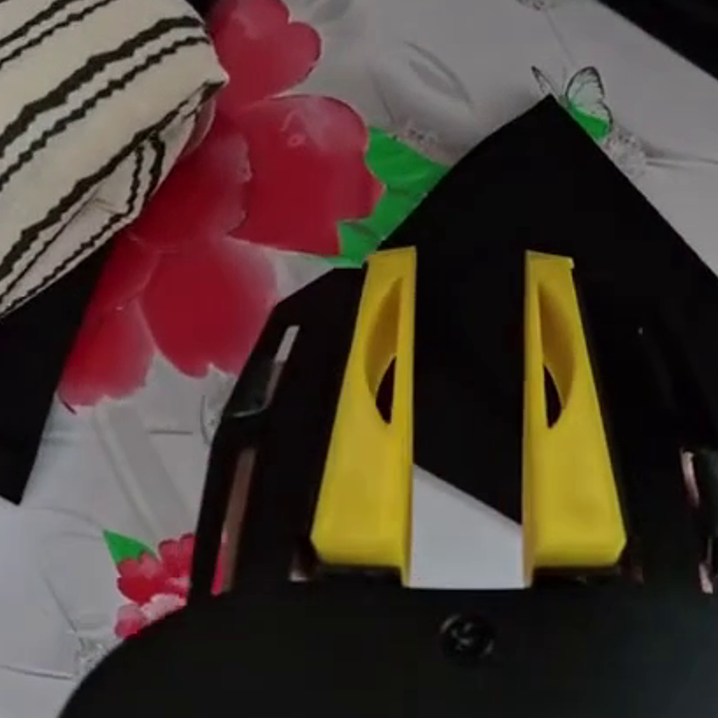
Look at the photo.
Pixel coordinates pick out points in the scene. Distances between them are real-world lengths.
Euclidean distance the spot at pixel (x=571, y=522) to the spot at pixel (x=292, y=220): 142 mm
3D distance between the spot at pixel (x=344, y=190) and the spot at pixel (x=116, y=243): 86 mm
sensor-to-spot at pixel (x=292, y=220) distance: 174 mm
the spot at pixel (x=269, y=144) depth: 173 mm
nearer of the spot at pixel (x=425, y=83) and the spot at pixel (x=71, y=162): The spot at pixel (x=71, y=162)
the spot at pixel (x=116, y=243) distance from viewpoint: 169 mm
